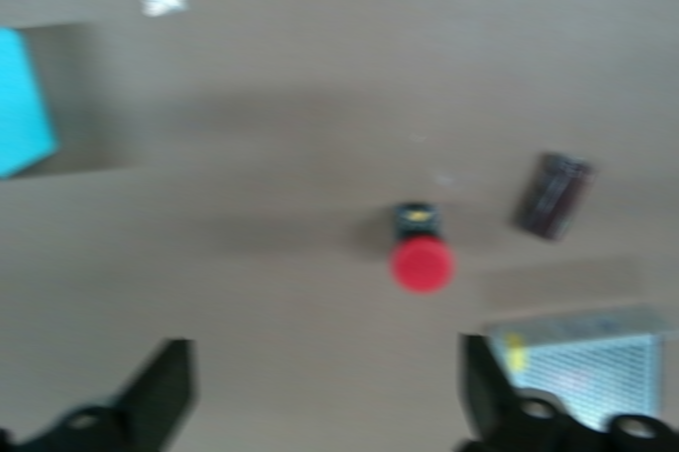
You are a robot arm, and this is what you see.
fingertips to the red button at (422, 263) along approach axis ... 127 millimetres
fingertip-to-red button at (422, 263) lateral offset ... right by 51 millimetres
